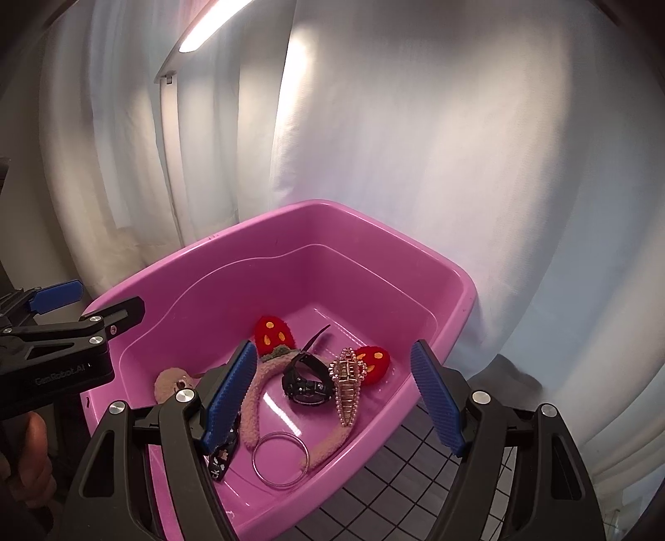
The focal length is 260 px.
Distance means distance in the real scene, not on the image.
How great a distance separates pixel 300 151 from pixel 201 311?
22.9 centimetres

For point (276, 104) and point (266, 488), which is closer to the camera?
point (266, 488)

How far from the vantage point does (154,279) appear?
8.60 inches

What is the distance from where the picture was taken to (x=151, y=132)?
0.953ft

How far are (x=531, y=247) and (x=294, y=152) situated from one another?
0.877 ft

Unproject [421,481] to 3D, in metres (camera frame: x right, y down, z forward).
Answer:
(0.112, 0.254, 0.242)

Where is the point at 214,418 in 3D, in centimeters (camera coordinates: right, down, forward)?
(-3.8, 4.3, 6.8)

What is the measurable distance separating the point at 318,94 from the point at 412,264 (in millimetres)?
227

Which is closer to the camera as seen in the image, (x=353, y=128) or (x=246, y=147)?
(x=353, y=128)

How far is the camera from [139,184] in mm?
340

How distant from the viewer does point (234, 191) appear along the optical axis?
501 mm

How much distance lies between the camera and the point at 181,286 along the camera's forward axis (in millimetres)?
249

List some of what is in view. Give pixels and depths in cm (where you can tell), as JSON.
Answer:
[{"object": "pink tub", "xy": [333, 206], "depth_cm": 33.7}, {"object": "silver bangle", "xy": [281, 460]}, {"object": "fuzzy headband", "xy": [254, 412], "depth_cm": 28.3}, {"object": "black watch", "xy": [308, 383], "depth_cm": 28.3}, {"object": "rhinestone hair clip", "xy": [347, 387], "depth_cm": 29.9}]

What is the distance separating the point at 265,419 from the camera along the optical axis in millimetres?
291

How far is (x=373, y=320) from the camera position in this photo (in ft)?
1.21

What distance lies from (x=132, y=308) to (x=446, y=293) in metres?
0.29

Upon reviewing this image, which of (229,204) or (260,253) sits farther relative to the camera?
(229,204)

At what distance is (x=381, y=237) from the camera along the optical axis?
12.10 inches
